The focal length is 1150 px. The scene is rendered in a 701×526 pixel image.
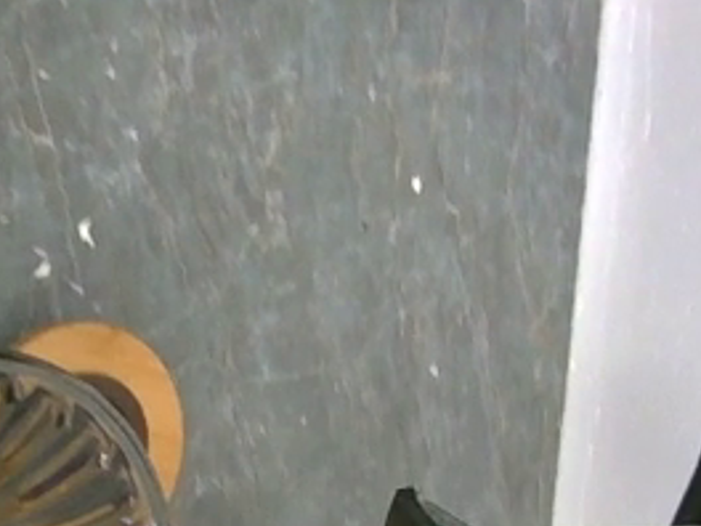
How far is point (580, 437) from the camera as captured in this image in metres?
0.724

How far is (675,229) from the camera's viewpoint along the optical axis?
71.0cm

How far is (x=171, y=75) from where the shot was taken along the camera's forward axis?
0.487m

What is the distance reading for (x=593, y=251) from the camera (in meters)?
0.730

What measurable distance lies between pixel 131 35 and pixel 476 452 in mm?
312

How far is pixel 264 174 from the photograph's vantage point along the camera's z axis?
528mm

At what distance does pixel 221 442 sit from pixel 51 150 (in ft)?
0.512

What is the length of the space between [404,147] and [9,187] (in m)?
0.229

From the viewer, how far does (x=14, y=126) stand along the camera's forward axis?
43.2cm

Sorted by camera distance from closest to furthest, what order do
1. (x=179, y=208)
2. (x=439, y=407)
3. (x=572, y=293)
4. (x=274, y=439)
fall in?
1. (x=179, y=208)
2. (x=274, y=439)
3. (x=439, y=407)
4. (x=572, y=293)

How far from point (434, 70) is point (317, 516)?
0.760 ft

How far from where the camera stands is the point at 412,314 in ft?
1.994

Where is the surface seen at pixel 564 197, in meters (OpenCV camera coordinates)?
(0.118, -0.035, 0.700)

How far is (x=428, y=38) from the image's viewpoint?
1.990 ft

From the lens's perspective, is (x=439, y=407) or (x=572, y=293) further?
(x=572, y=293)

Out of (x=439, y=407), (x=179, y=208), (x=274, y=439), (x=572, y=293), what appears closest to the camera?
(x=179, y=208)

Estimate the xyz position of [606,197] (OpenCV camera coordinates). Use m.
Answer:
(0.146, -0.036, 0.727)

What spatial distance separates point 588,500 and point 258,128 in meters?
0.342

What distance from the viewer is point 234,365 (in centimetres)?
52.0

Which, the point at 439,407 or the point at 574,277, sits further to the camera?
the point at 574,277

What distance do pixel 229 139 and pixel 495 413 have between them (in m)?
0.245

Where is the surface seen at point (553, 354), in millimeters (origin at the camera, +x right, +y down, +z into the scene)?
(115, 55, 703)

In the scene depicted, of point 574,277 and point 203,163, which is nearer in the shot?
point 203,163
